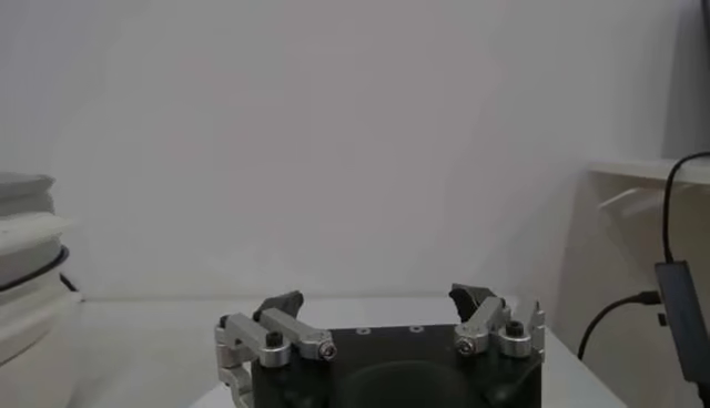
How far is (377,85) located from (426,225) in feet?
0.737

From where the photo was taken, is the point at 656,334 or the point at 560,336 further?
the point at 560,336

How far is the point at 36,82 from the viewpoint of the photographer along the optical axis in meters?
0.528

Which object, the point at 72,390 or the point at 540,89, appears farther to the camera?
the point at 540,89

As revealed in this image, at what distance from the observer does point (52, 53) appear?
519mm

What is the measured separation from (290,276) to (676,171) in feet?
1.705

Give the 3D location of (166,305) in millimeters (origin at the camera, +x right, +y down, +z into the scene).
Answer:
(-307, 152, 583)

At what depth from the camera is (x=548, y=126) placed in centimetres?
54.1

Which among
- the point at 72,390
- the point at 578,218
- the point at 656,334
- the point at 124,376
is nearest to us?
the point at 72,390

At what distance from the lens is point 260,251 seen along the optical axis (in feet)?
1.929

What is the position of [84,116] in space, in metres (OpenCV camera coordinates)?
(-0.406, -0.140, 0.538)

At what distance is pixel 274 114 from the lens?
53.8 centimetres

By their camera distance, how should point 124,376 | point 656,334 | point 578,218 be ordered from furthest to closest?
point 578,218 > point 656,334 > point 124,376

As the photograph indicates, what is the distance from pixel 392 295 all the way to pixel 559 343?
9.88 inches

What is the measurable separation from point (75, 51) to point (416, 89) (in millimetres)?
492

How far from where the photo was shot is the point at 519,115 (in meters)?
0.537

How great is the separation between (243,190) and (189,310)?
20.3 cm

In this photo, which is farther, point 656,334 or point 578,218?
point 578,218

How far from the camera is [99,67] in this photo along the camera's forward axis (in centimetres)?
52.3

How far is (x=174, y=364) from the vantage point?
1.379 feet

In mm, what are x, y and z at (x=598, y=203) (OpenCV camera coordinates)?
(364, -11, 548)

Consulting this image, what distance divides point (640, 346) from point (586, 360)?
9.2cm

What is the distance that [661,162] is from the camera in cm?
46.2
